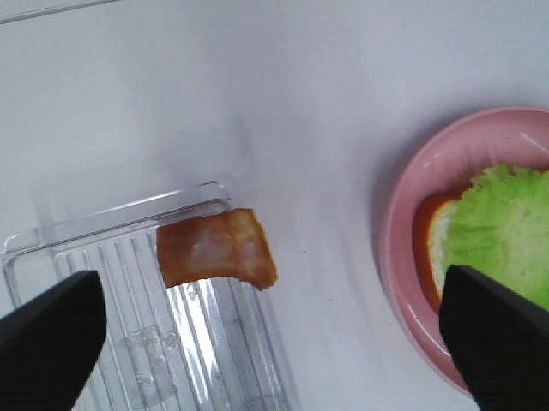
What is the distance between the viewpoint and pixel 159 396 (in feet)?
0.97

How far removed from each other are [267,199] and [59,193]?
14.4cm

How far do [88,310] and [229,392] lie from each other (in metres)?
0.22

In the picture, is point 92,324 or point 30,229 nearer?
point 92,324

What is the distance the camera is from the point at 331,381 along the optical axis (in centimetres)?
30.9

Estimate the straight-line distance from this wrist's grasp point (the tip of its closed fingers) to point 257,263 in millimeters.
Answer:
108

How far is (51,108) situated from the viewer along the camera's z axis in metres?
0.30

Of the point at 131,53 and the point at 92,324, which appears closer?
the point at 92,324

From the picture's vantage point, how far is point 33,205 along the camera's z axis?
11.53 inches

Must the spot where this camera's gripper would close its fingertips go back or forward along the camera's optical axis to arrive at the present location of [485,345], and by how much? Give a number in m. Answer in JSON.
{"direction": "back", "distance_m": 0.020}

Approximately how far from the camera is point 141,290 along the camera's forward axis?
29.8 cm

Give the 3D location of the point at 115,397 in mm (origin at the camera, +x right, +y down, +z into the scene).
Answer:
(-108, 145, 293)

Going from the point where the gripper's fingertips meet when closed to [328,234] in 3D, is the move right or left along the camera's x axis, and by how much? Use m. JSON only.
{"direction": "right", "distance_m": 0.042}

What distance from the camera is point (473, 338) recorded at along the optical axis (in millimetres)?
105

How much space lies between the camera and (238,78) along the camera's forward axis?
31.1cm

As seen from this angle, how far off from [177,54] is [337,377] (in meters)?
0.26

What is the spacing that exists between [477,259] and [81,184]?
0.911ft

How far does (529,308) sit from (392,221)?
0.21m

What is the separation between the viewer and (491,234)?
0.960ft

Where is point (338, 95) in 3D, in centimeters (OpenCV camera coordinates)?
(4.9, -6.9, 31.8)

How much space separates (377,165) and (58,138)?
22.9cm

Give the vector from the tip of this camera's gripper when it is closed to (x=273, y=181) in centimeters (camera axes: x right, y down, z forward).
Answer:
(0.0, -3.5, 19.0)

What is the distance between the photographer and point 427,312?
0.31 m

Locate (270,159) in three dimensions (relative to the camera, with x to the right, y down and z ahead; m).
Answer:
(-0.002, -0.020, 0.311)

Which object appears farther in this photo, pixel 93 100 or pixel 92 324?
pixel 93 100
